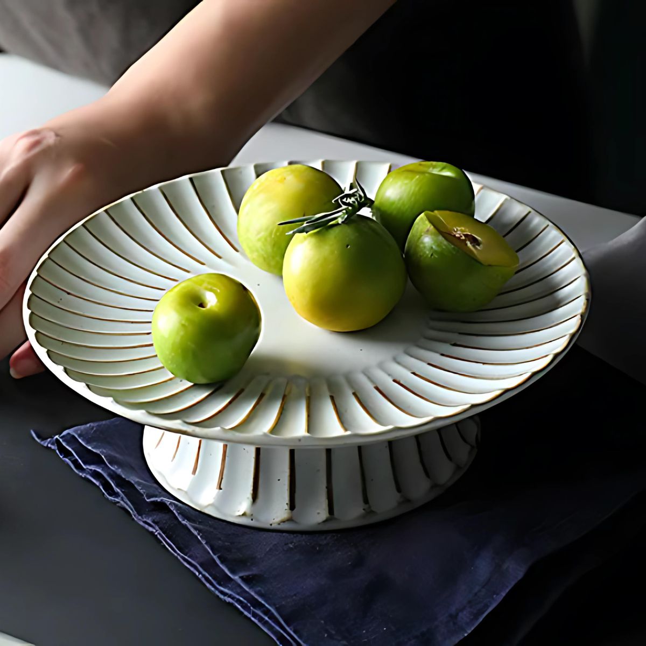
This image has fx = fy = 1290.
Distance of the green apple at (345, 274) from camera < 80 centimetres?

Yes

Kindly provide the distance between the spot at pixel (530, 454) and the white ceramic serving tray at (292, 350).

Around 130 millimetres

